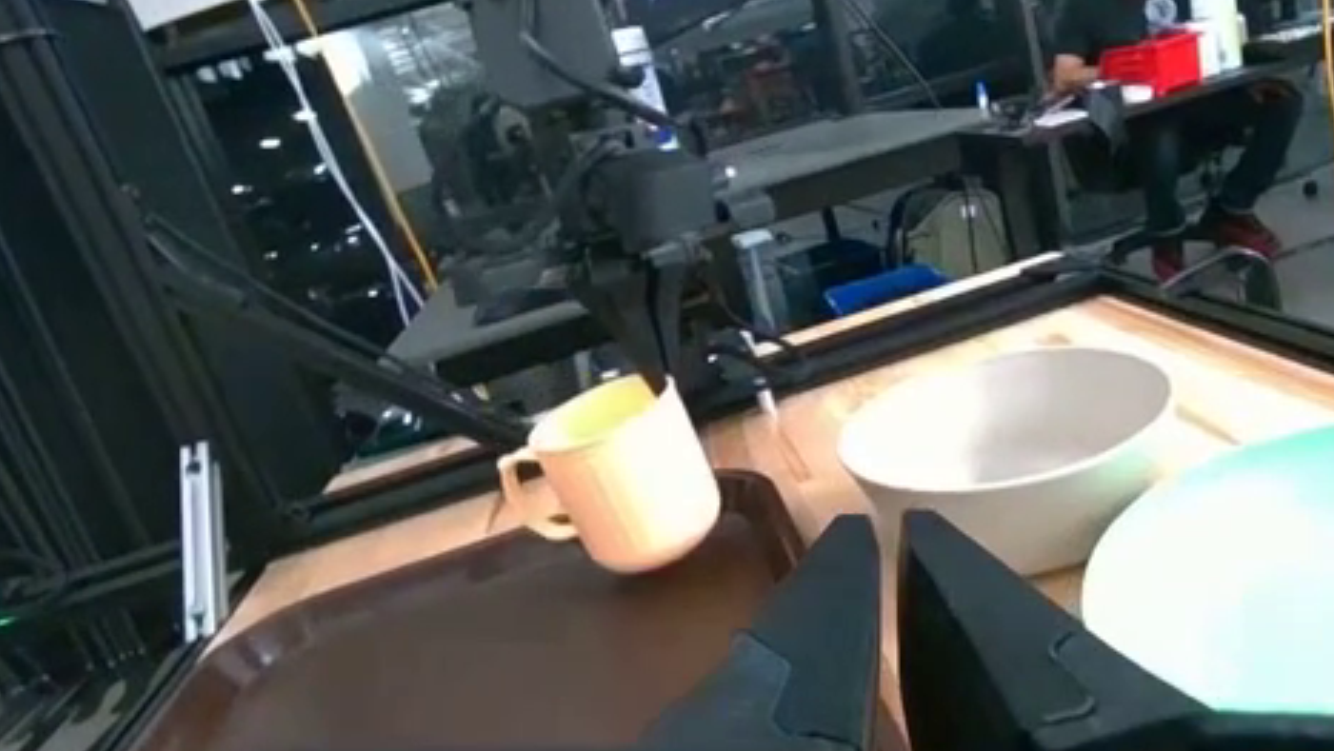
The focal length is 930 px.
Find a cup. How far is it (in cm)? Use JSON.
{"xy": [612, 449], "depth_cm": 49.2}
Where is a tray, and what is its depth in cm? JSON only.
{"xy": [498, 646], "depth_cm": 50.6}
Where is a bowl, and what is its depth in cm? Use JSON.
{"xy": [1006, 444], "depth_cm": 54.9}
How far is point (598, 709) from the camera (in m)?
0.428
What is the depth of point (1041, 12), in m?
3.458
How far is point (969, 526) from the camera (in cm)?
41.2
